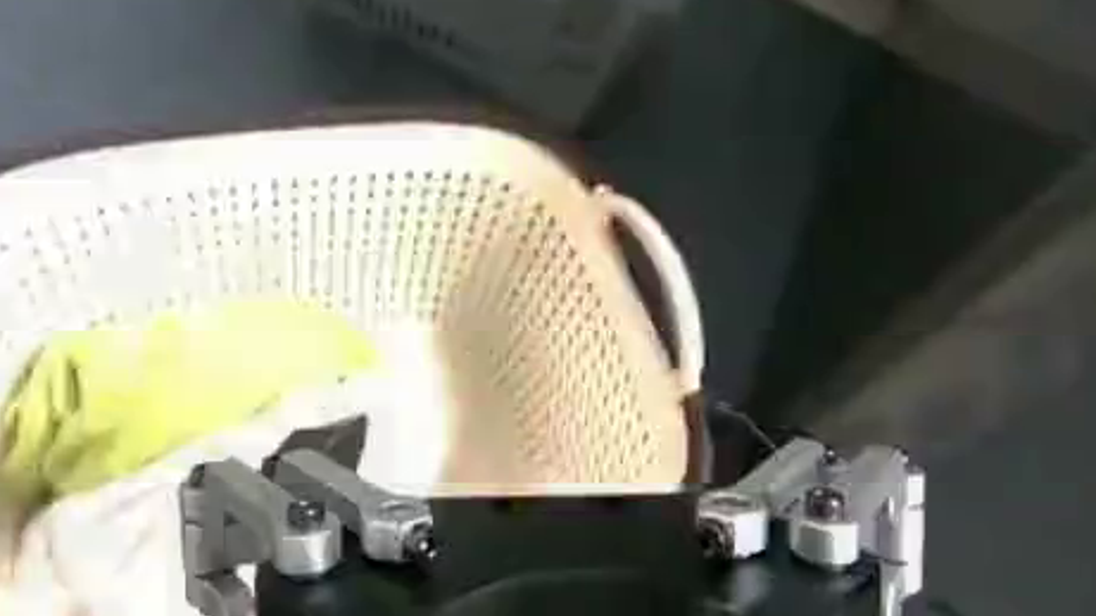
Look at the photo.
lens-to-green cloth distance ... 17.5 inches
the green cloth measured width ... 2.9 inches
